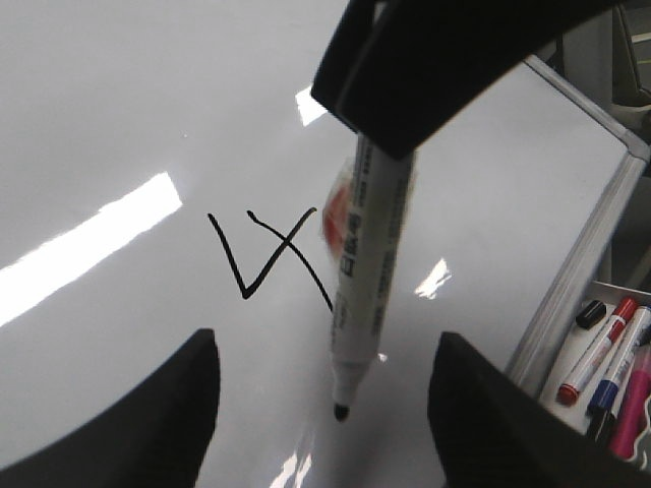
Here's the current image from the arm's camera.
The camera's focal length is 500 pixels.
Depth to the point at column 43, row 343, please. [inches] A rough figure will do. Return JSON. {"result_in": 7}
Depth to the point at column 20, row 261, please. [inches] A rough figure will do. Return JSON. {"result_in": 8}
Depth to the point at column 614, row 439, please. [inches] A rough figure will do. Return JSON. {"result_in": 15}
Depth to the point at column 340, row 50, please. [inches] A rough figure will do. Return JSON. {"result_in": 5}
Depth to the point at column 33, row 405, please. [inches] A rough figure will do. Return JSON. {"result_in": 7}
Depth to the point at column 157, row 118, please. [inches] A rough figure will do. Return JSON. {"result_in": 11}
